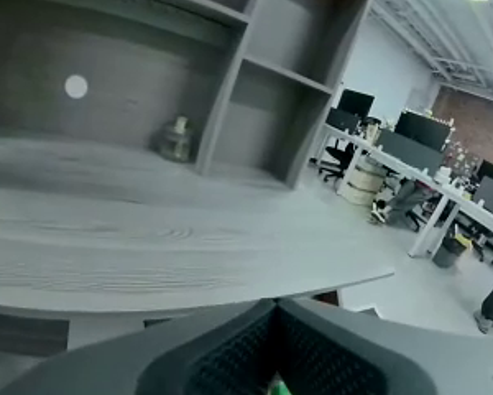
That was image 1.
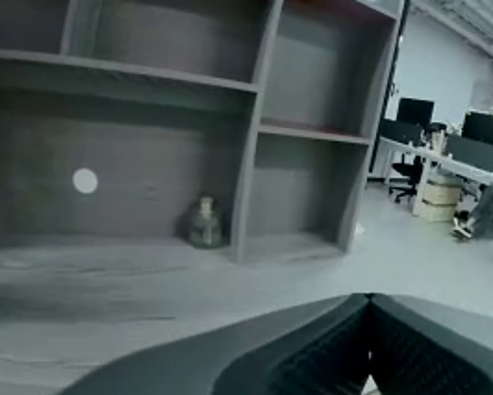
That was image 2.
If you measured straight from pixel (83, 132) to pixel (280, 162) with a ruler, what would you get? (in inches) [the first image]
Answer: 20.1 inches.
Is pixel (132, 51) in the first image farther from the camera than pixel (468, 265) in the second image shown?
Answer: Nope.
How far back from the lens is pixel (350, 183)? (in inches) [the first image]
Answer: 113.7 inches.
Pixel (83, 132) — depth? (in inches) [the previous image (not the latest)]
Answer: 19.7 inches.
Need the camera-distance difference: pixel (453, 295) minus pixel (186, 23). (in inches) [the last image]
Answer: 37.0 inches.
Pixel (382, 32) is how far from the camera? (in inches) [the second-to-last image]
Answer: 115.3 inches.
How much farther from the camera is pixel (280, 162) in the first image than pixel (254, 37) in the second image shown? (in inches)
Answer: 7.4 inches.
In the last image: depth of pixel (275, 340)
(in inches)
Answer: 3.2 inches.
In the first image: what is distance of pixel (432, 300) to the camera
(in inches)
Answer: 60.5 inches.
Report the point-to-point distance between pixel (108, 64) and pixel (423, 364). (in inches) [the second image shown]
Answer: 18.6 inches.
